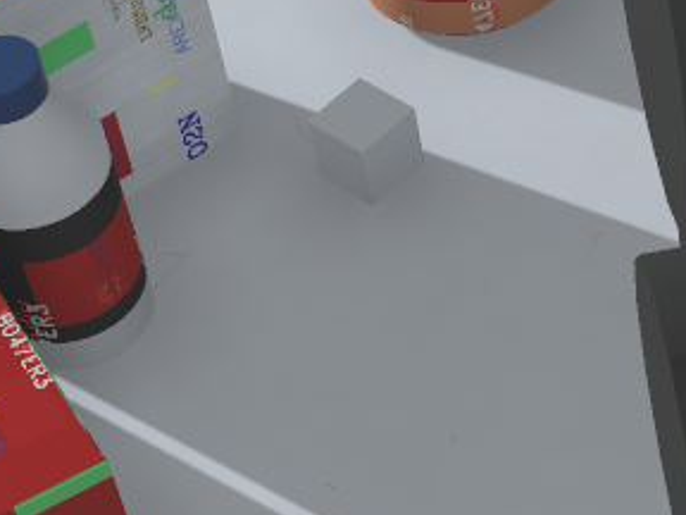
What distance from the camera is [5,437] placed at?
0.817 meters

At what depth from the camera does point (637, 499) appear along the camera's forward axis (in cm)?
85.7

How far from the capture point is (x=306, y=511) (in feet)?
2.871

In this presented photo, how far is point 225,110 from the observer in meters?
0.996
